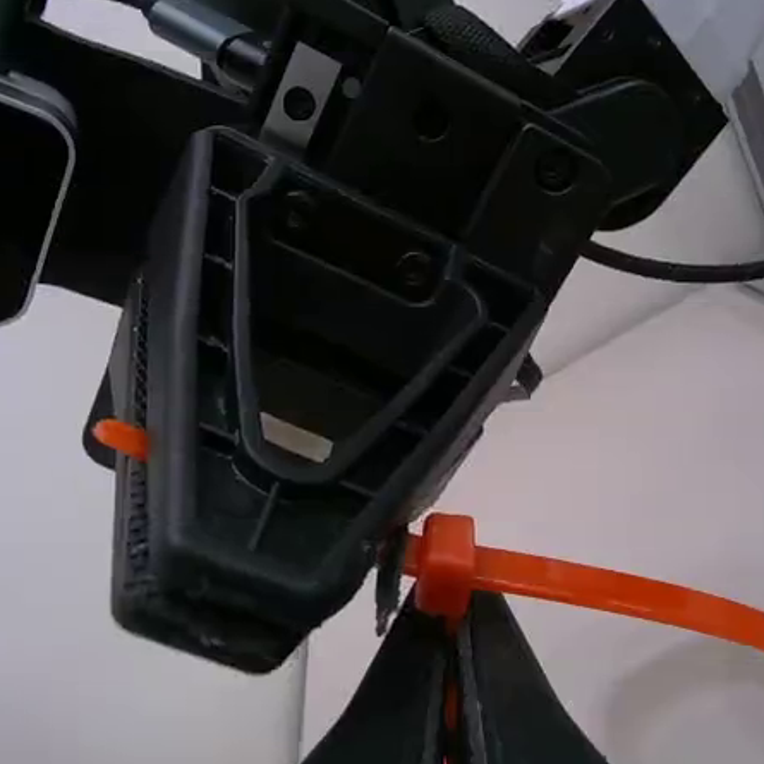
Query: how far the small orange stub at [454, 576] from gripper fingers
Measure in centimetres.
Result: About 1.9 centimetres
